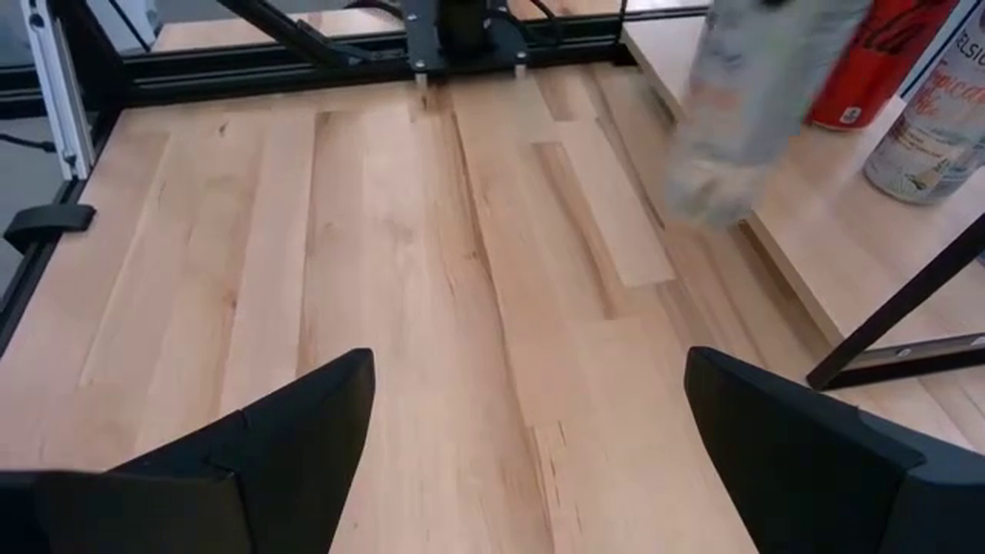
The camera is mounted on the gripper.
Q1. If the gripper were to line up with the shelf board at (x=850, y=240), would it shift left or right?
A1. right

Q2. How far past the fingertips, in the pointing direction, is the red can? Measure in cm. Digits only.
A2. 27.6

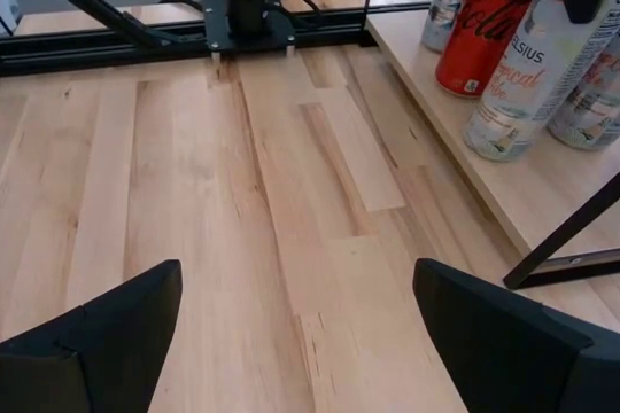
Q3. If the gripper were to line up with the red can, would it shift left or right?
A3. right

Q4. How far past the fingertips, in the pointing direction, is the red can? Measure in cm. Digits only.
A4. 28.0

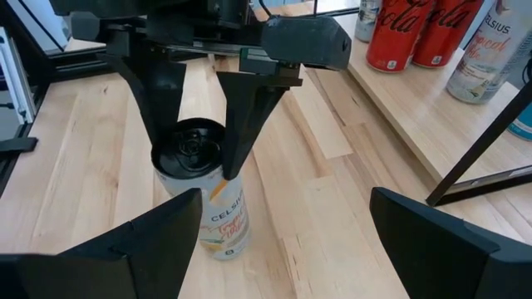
Q5. If the gripper were to line up with the shelf board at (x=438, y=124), would it shift left or right?
A5. right

Q6. How far past the fingertips, in the pointing direction, is the shelf board? Measure in cm. Digits only.
A6. 23.6

